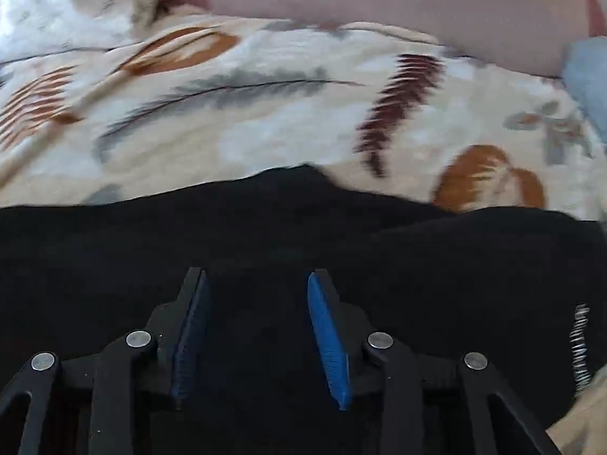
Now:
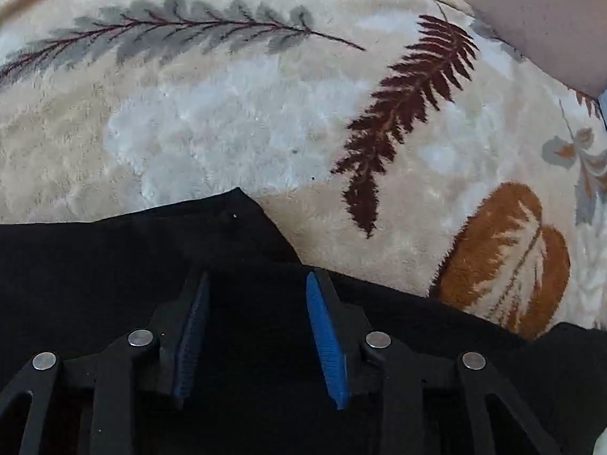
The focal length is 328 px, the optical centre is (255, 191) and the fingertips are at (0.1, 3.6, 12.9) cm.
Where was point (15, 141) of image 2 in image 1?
[158, 158]
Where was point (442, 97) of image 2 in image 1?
[418, 103]
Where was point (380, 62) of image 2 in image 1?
[374, 90]
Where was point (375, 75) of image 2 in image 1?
[372, 99]
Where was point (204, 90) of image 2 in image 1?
[272, 120]
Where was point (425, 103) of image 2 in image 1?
[405, 109]
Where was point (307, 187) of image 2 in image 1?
[341, 161]
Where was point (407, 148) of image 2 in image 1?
[398, 134]
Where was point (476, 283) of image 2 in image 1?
[462, 204]
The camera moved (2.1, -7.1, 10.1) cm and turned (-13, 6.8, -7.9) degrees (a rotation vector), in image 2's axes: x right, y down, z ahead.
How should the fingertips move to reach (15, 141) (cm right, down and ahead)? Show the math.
In image 1: (158, 158)
Lens distortion: too large to triangulate
Depth by eye ≈ 13.6 cm
Right of the camera ≈ -12.6 cm
Down from the camera ≈ -2.6 cm
From the fingertips = (right, down, depth) - fingertips = (-12.6, -2.6, 13.6) - (0.1, 3.6, 12.9) = (-12.7, -6.2, 0.7) cm
Between the fingers? no
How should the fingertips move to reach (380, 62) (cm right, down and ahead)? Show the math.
In image 1: (374, 90)
Lens distortion: too large to triangulate
Depth by eye ≈ 18.7 cm
Right of the camera ≈ 8.0 cm
Down from the camera ≈ -8.2 cm
From the fingertips = (right, down, depth) - fingertips = (8.0, -8.2, 18.7) - (0.1, 3.6, 12.9) = (7.9, -11.8, 5.8) cm
Between the fingers? no
